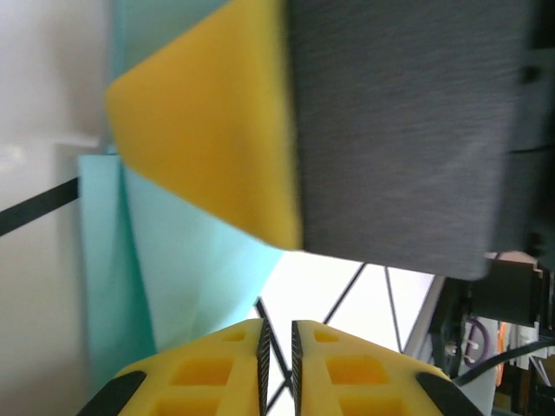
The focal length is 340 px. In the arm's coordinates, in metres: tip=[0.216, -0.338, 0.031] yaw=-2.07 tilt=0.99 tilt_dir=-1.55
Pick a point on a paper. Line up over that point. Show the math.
Paper: at (192, 287)
Going straight down, the gripper lands at: (228, 319)
Error right in the image ≈ -0.014 m
Error up in the image ≈ 0.013 m
Image right, in the arm's axes = (cos(yaw), sin(yaw)) = (cos(-2.07), sin(-2.07)) = (-0.479, -0.878)
Image up, in the arm's axes = (-sin(yaw), cos(yaw)) = (0.878, -0.479)
Move = error right × image right + error up × image up = -0.014 × (-0.479, -0.878) + 0.013 × (0.878, -0.479) = (0.018, 0.006) m
New position = tip + move = (0.216, -0.338) + (0.018, 0.006) = (0.234, -0.332) m
Length of the move = √(0.018² + 0.006²) = 0.019 m
Already lined up (within 0.02 m)? 0.019 < 0.02, so yes
